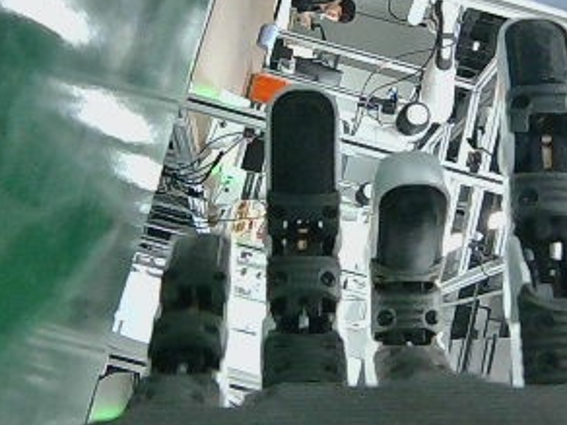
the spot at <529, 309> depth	8.0 in
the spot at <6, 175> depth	6.0 in
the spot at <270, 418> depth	5.5 in
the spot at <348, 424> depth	5.4 in
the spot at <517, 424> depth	5.2 in
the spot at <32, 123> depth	6.3 in
